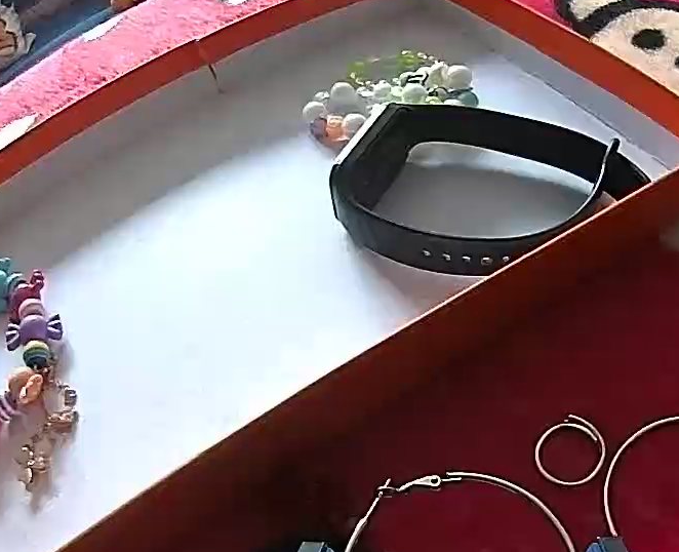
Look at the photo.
Comparing how far point 476,308 and point 595,76 are from the camera, the nearer is point 476,308.
Point 622,347 has a depth from the camera of 163 millimeters.
Point 53,373 appears at a camera distance of 196 millimeters.
The depth of point 570,245 is 159 millimeters.
The distance from the camera to point 556,130 is 200 millimeters.
The estimated depth of point 356,211 from the camera is 188 millimeters.
Between point 595,76 and point 622,347, the distance is 116 millimeters.
